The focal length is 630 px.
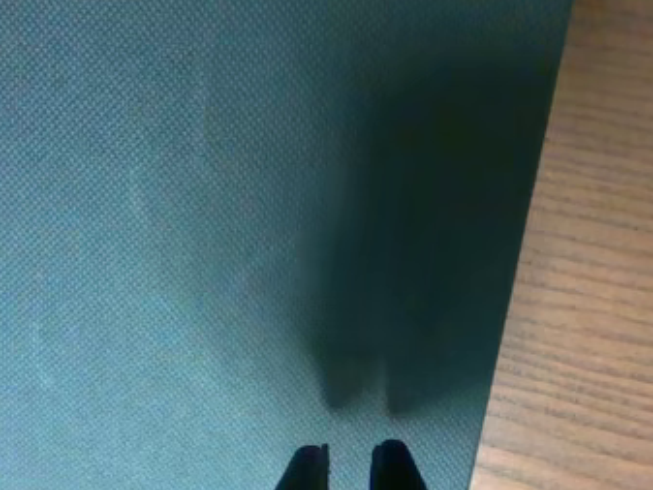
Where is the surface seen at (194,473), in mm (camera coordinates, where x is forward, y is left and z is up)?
(113, 24, -42)

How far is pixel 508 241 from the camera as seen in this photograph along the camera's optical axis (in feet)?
0.33

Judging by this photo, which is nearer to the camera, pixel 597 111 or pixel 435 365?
pixel 435 365

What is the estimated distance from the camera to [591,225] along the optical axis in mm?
180

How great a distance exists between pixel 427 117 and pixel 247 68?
1.11 inches

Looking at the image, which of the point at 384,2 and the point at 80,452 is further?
the point at 80,452

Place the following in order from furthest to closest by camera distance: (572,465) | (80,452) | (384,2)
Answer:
1. (572,465)
2. (80,452)
3. (384,2)

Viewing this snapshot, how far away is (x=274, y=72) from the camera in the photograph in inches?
3.78

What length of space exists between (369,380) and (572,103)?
0.363 feet

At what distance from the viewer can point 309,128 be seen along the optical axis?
9.7 centimetres

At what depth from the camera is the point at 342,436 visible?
4.25 inches

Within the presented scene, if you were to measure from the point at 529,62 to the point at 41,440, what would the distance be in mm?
106

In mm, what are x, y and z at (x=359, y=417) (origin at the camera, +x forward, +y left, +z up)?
(107, -6, -30)

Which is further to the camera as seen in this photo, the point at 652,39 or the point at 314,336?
the point at 652,39

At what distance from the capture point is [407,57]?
0.310 ft

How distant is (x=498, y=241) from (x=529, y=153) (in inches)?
0.56

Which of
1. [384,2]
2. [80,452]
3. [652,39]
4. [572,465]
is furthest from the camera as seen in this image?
[572,465]

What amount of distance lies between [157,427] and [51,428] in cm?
2.0

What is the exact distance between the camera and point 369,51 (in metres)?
0.10

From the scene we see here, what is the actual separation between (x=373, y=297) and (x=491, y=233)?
2.1cm

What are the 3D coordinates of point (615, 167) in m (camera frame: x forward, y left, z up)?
(0.177, -0.081, 0.022)

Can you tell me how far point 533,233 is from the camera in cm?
18.2

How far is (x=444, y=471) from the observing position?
0.11 metres
